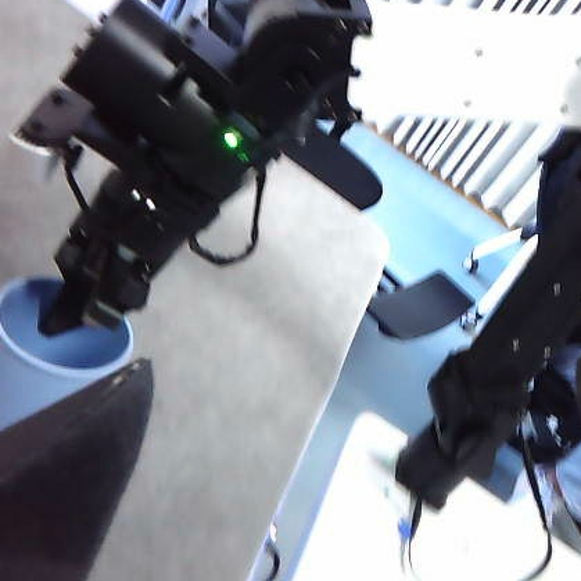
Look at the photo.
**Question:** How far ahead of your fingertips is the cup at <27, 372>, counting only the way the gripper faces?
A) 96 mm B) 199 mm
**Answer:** B)

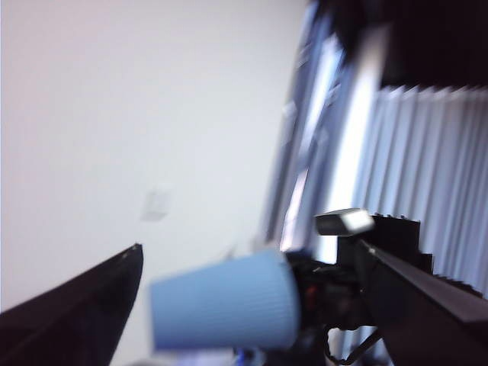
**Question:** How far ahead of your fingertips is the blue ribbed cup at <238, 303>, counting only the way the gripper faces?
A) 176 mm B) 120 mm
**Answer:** B)

